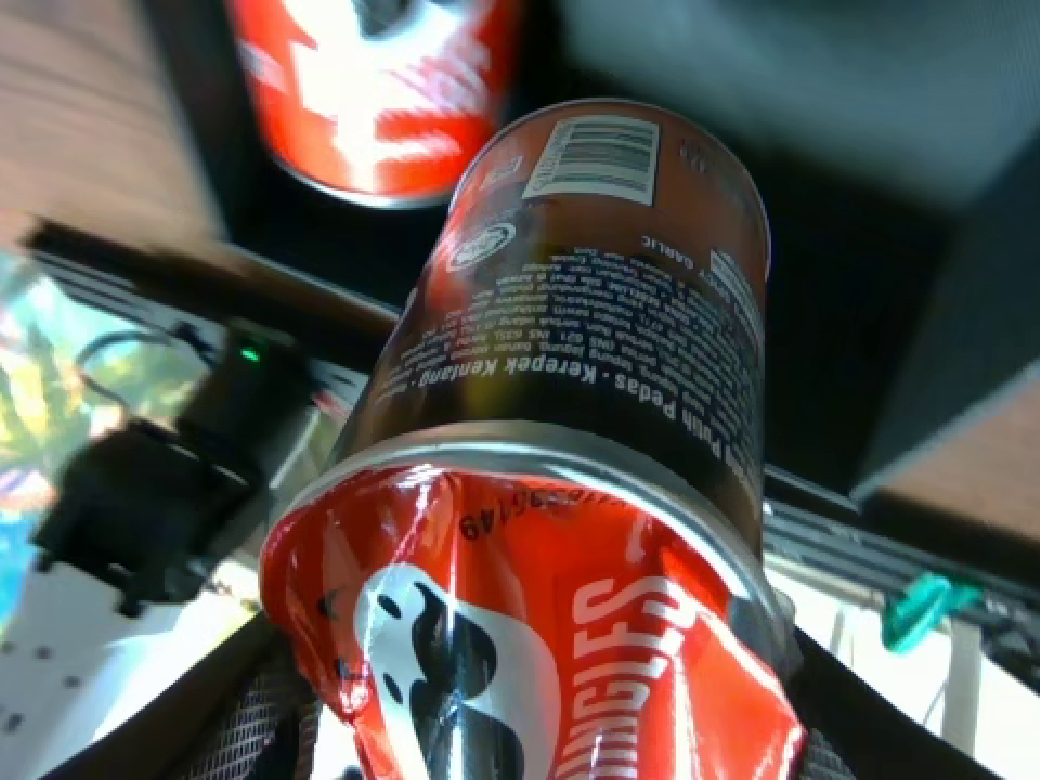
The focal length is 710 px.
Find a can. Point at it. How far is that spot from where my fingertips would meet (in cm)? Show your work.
Where the fingertips would meet: at (503, 645), depth ≈ 9.5 cm
Can: at (378, 74), depth ≈ 14.9 cm
Ahead = object depth - fingertip depth = 14.9 - 9.5 = 5.4 cm
Right of the fingertips ≈ -2.7 cm
Down from the fingertips ≈ -10.1 cm
Distance = √(ahead² + right² + down²) = √(5.4² + (-2.7)² + (-10.1)²) = 11.8 cm
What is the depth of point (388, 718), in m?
0.078
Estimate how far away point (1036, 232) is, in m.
0.147
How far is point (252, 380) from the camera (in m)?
0.390
